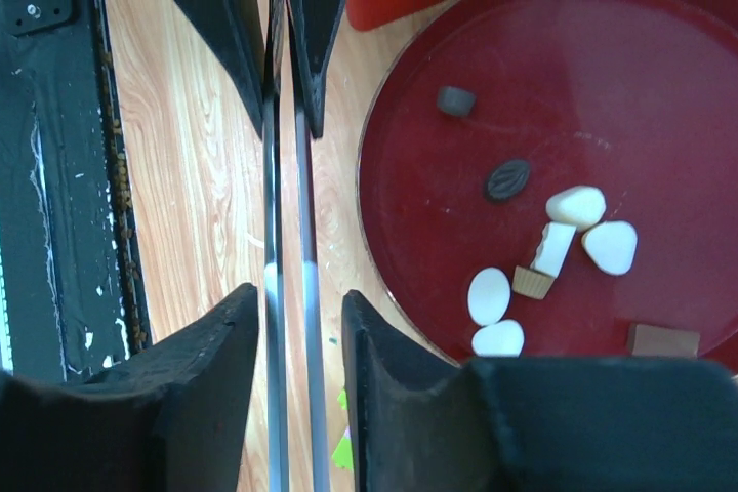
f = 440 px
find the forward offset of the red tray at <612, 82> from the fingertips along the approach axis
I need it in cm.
About 20.1 cm
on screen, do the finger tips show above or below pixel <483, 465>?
Above
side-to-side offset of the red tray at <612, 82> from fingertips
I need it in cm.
Right by 21.3 cm
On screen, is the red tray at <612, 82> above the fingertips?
Yes
